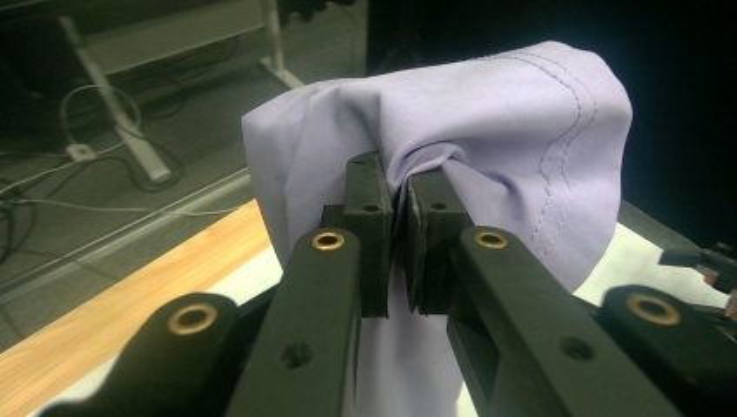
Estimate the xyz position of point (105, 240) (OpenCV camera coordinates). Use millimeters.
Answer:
(-879, 106, 1247)

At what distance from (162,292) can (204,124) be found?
1.321m

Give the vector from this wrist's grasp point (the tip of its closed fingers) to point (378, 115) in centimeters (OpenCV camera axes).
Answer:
(-0.2, -2.3, 0.6)

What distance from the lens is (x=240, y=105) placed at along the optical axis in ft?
5.683

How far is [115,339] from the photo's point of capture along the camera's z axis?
1.469 feet

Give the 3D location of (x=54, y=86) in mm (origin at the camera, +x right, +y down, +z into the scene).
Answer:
(-1128, -442, 1344)

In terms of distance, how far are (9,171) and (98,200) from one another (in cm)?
38.0

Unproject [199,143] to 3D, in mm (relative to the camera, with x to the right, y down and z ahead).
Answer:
(-704, -272, 1559)

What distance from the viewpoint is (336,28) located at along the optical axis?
2.212 meters

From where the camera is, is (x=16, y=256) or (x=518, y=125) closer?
(x=518, y=125)

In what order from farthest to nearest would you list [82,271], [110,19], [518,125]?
[110,19] → [82,271] → [518,125]

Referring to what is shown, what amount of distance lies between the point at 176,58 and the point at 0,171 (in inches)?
35.85

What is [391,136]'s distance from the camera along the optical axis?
106mm

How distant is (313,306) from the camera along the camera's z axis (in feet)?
0.197

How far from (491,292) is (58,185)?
174.9 cm

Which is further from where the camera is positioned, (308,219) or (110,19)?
(110,19)

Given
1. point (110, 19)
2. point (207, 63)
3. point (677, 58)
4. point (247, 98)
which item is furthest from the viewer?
point (207, 63)

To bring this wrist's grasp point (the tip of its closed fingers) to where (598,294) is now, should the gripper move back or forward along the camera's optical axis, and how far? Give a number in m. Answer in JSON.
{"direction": "forward", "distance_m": 0.402}

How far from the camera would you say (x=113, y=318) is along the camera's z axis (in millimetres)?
464

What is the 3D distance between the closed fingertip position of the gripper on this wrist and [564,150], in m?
0.063

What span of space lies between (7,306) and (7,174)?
57.9cm

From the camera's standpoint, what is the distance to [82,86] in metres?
1.387

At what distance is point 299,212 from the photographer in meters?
0.125

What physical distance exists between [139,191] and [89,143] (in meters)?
0.364

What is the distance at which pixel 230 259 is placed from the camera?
522 mm

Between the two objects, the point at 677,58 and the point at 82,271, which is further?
the point at 82,271

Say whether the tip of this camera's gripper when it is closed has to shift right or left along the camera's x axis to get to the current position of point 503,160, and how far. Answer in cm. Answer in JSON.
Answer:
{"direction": "right", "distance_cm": 3.8}
